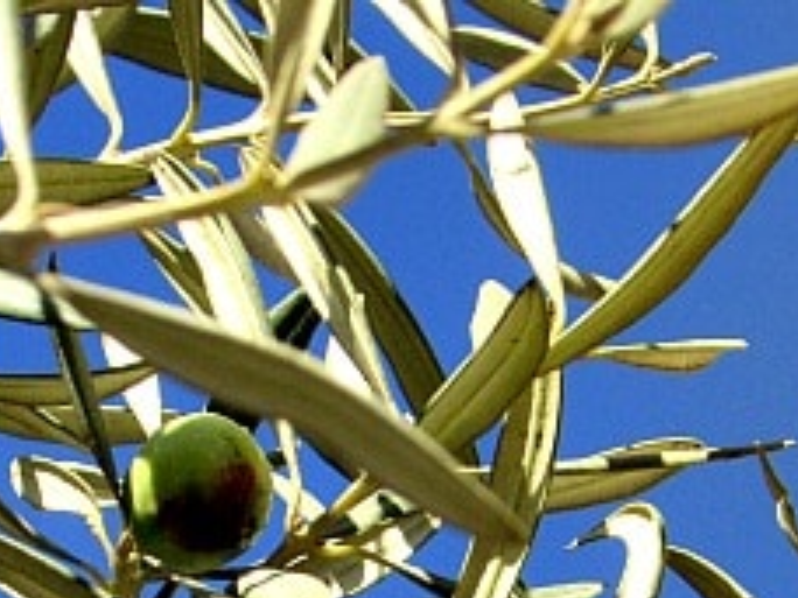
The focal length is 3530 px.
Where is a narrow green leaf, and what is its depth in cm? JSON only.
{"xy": [299, 403], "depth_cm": 33.8}
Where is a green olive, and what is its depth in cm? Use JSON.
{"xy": [197, 494], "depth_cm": 44.3}
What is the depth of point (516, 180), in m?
0.45
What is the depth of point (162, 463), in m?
0.44
